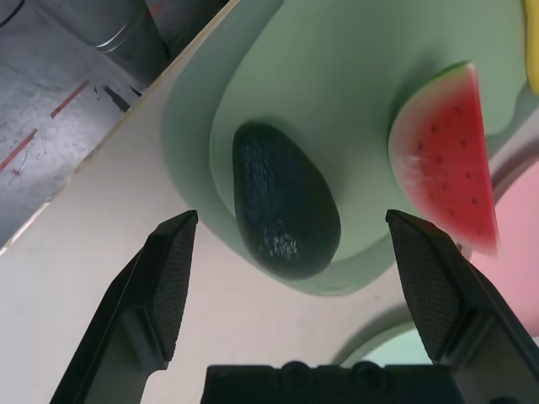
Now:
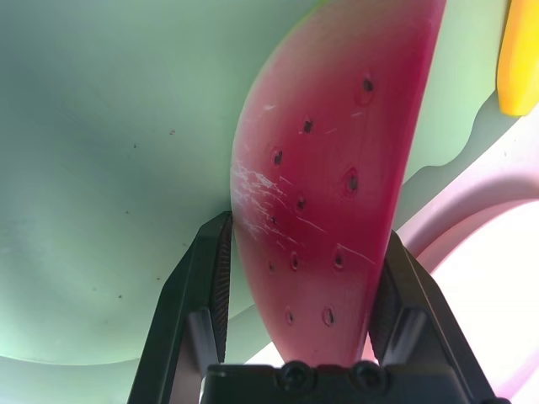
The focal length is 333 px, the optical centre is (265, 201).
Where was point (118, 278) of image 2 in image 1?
hidden
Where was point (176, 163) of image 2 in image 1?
[355, 163]
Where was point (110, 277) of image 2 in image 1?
hidden
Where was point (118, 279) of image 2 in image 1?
hidden
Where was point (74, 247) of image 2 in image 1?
hidden
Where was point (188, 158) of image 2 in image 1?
[360, 159]
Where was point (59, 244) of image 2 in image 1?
hidden
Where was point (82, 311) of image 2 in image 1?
hidden
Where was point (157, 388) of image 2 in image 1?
on the gripper
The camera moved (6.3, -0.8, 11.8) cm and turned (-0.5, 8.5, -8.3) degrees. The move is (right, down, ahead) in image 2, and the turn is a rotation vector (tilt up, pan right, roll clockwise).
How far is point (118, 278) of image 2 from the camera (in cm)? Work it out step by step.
Same point in image 1: hidden, so can't triangulate
Estimated depth ≈ 12.4 cm
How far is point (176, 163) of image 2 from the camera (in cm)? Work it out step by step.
Same point in image 1: (355, 163)
Lens distortion: small
Corrected for the turn = (355, 163) rotated by (0.5, -8.5, 8.3) degrees = (308, 171)
Parallax in x = 308 - 176 = 132 px
Pixels from centre = 308 - 265 = 43 px
Depth = (focal length × move right - pixels from centre × move ahead) / parallax = (333 × 6.3 - 43 × 11.8) / 132 = (2097.9 - 507.4) / 132 = 1590.5 / 132 = 12.0 cm
